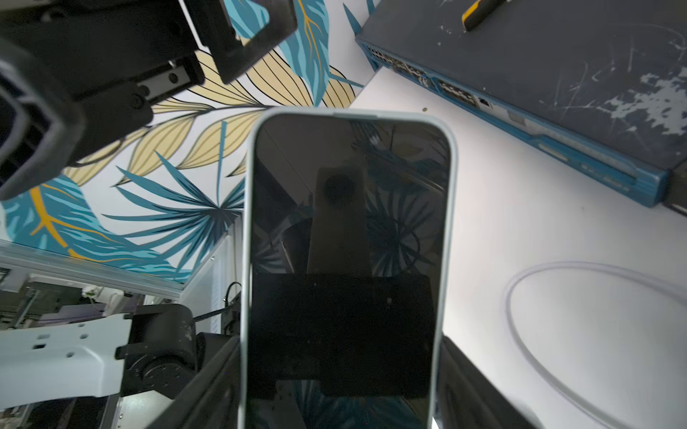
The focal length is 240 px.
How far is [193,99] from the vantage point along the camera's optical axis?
0.428 m

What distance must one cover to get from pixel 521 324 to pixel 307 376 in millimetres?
168

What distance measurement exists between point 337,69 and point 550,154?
0.399m

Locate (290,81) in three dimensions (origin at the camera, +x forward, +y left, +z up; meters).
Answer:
(0.464, 0.092, 0.233)

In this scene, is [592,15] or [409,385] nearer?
[409,385]

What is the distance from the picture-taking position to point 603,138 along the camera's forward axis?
148 mm

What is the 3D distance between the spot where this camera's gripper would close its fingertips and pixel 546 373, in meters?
0.155

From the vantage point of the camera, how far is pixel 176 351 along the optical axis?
0.255 m

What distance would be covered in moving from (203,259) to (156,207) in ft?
0.589

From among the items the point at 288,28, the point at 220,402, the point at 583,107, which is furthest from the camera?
the point at 583,107

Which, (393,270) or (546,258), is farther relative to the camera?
(546,258)

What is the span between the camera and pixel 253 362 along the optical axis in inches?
3.45

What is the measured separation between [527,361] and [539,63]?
0.208 metres

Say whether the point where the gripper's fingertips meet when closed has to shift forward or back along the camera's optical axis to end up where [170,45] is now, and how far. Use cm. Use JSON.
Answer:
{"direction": "forward", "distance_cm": 1.8}

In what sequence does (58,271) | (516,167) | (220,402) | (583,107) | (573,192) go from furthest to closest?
(58,271) → (516,167) → (573,192) → (583,107) → (220,402)

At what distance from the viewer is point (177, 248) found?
0.598 m

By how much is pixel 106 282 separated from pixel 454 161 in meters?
0.760

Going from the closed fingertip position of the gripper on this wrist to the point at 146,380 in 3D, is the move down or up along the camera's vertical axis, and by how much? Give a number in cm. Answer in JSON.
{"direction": "down", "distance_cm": 10.8}

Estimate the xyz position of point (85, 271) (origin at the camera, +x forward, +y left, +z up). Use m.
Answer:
(0.531, 0.558, -0.124)

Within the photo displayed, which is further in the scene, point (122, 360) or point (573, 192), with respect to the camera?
point (122, 360)

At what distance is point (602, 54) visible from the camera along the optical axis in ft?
0.535

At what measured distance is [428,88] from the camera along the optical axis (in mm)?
319

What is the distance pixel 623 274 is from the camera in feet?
0.491

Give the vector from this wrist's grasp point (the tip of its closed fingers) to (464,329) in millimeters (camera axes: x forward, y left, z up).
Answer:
(100, -101, -38)

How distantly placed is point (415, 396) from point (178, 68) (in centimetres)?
17.6

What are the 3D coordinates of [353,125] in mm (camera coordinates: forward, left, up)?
(85, -6, 28)

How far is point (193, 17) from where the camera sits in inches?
4.86
